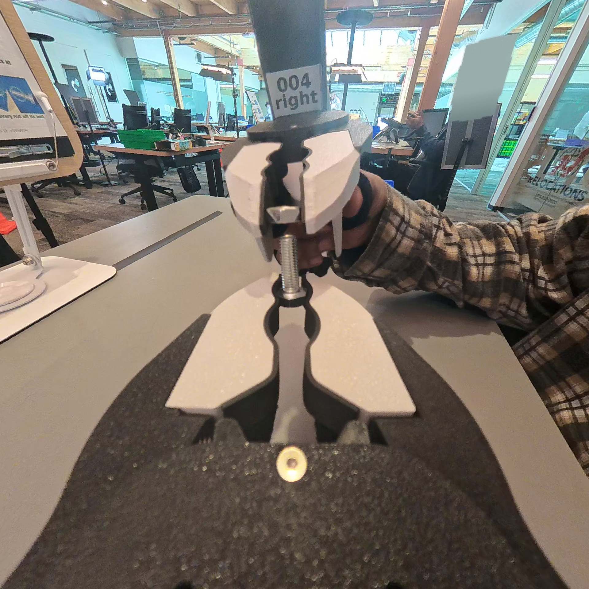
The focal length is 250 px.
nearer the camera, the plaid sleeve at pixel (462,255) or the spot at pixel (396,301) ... The plaid sleeve at pixel (462,255).
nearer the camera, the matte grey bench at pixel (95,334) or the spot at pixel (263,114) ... The matte grey bench at pixel (95,334).
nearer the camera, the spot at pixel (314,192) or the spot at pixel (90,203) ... The spot at pixel (314,192).
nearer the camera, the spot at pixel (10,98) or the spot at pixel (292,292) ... The spot at pixel (292,292).
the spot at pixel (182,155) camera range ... 2230 millimeters.
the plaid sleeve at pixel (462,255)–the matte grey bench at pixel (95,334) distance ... 454 millimeters.
